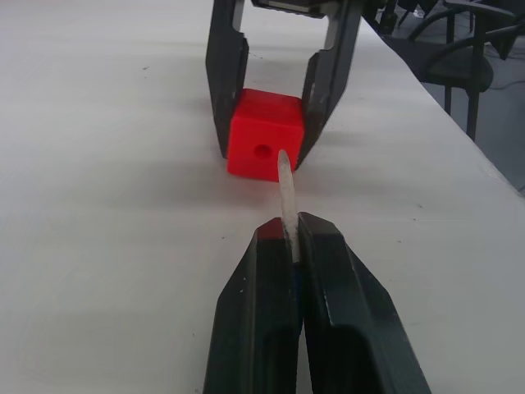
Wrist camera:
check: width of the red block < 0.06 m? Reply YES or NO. YES
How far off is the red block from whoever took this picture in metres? The red block has a depth from the camera of 0.117 m.
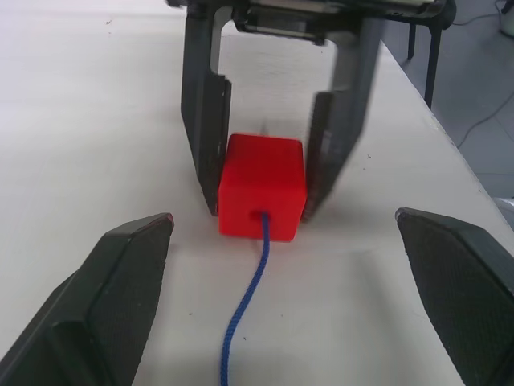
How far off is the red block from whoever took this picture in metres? The red block has a depth from the camera of 0.105 m.
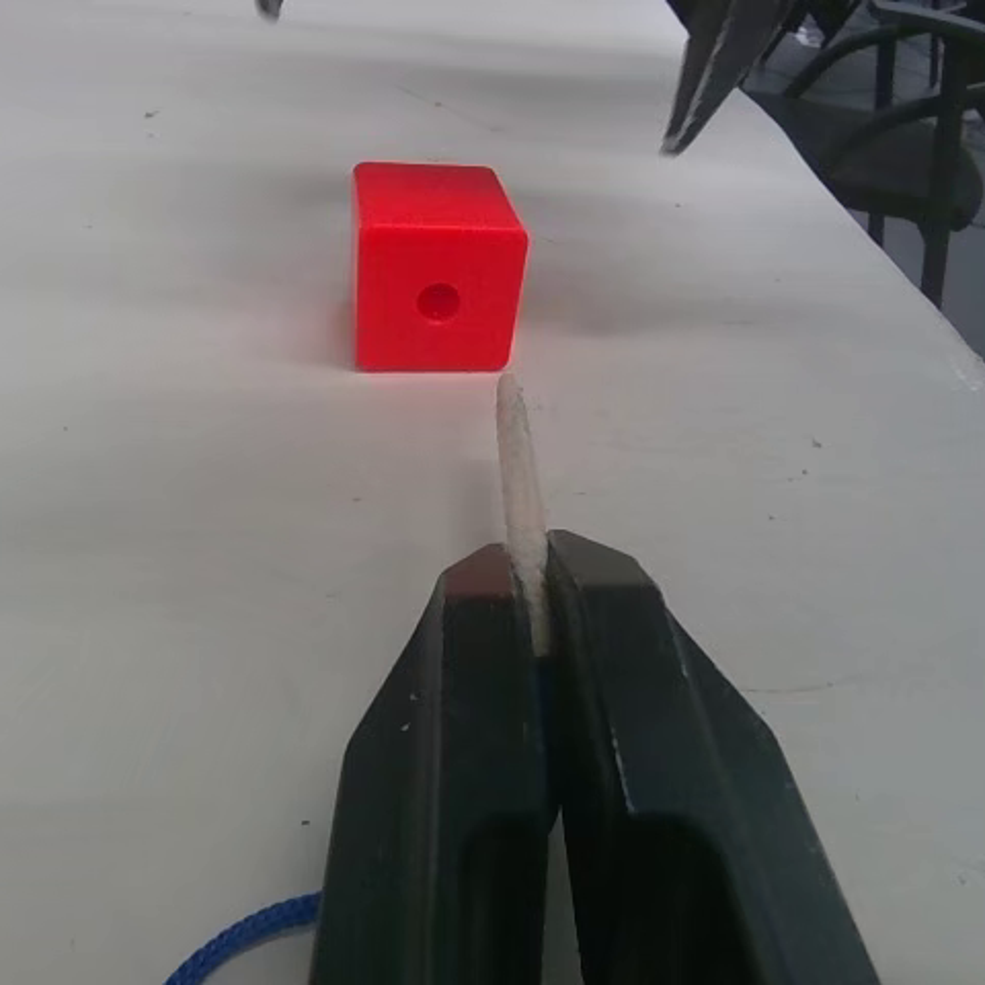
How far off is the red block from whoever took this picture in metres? The red block has a depth from the camera of 0.131 m.
